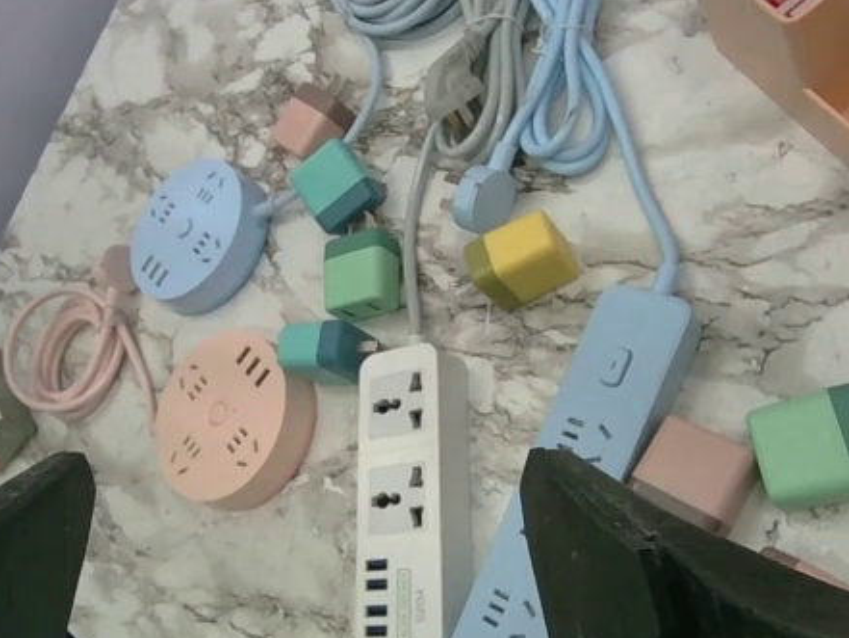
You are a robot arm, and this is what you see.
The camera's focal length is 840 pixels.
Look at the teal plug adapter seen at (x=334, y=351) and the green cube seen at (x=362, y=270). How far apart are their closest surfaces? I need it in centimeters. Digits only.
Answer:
1.4
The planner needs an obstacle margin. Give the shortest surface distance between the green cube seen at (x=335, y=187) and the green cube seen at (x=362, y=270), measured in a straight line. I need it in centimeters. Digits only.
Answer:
1.6
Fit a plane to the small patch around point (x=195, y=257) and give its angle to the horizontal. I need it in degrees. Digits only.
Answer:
2
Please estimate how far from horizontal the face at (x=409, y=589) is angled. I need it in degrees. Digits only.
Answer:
1
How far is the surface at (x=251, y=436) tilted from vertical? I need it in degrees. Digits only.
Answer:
90
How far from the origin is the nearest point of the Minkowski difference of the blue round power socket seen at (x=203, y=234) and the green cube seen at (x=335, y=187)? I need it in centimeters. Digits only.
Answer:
5.0
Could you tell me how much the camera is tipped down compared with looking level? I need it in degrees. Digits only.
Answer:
53
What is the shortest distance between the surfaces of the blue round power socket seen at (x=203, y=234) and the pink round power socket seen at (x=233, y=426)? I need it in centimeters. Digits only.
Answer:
4.4
